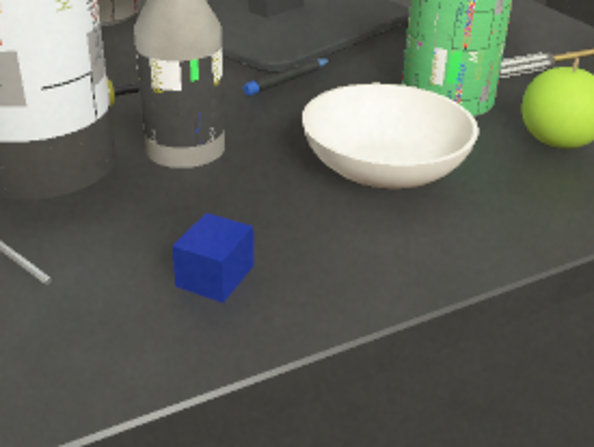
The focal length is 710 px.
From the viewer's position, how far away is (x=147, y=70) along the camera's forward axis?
0.433 meters

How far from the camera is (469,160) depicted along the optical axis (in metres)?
0.482

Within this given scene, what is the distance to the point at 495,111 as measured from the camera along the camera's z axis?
0.545 m

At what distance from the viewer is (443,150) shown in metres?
0.472

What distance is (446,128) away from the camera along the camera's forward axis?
18.87 inches
